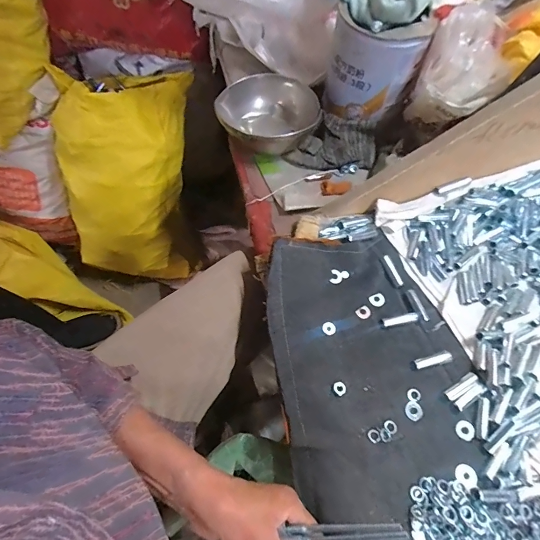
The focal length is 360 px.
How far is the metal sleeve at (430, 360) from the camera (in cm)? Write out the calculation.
Edge pixels: (414, 366), (451, 355)
True size ≈ 4.5 cm
Apparent size = √((451 - 414)² + (366 - 355)²) = 39 px
Depth = focal length · true size / apparent size = 360 · 4.5 / 39 = 41.5 cm
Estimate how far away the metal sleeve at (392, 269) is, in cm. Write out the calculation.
Edge pixels: (383, 255), (401, 287)
True size ≈ 4.6 cm
Apparent size = √((401 - 383)² + (287 - 255)²) = 37 px
Depth = focal length · true size / apparent size = 360 · 4.6 / 37 = 44.8 cm
